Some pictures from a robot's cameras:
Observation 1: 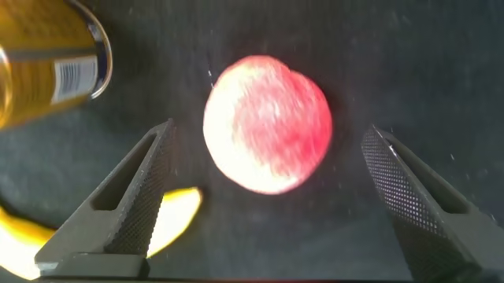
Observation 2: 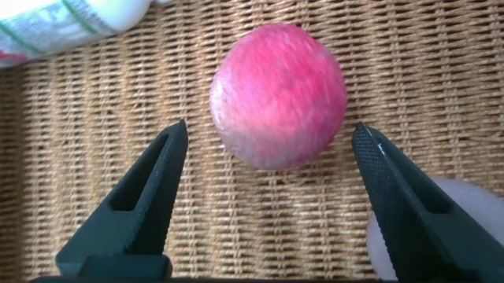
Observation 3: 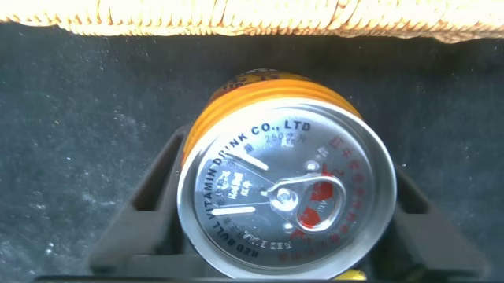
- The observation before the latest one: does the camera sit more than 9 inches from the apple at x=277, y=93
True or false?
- False.
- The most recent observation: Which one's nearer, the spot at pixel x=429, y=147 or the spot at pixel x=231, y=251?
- The spot at pixel x=231, y=251.
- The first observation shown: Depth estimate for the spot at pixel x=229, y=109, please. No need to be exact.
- Approx. 4 inches.
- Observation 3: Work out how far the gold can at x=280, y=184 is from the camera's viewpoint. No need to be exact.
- Approx. 3 inches.
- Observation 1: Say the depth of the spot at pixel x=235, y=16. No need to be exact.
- Approx. 6 inches.
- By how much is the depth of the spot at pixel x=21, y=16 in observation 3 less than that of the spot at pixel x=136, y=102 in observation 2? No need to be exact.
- 4 inches.
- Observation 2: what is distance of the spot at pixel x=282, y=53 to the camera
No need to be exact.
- Approx. 4 inches.
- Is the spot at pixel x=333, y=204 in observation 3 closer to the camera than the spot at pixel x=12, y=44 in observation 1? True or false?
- True.
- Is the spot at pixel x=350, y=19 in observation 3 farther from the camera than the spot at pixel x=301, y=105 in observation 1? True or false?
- False.
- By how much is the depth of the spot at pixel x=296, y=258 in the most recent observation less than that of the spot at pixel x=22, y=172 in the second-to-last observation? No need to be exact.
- 4 inches.
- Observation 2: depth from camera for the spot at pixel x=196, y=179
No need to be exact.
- Approx. 7 inches.
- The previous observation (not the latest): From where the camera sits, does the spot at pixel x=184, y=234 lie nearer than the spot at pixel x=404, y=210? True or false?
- False.
